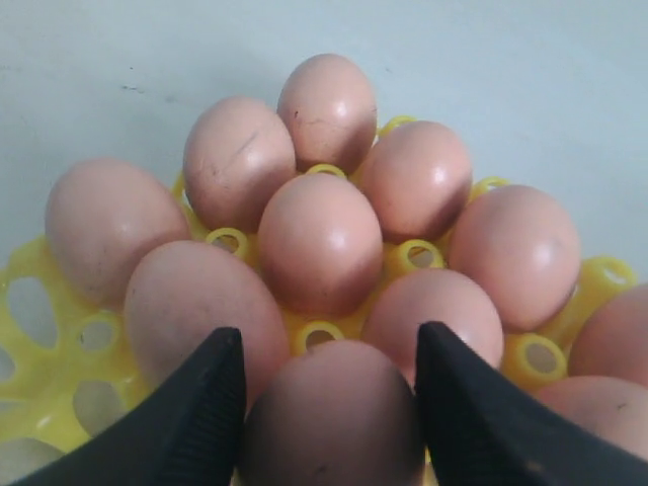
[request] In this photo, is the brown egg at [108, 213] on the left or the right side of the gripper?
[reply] Left
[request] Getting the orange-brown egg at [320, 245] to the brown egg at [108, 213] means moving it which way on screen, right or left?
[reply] Left
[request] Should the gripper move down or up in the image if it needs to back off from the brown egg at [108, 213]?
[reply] Down
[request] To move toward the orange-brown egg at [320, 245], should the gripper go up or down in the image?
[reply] Up
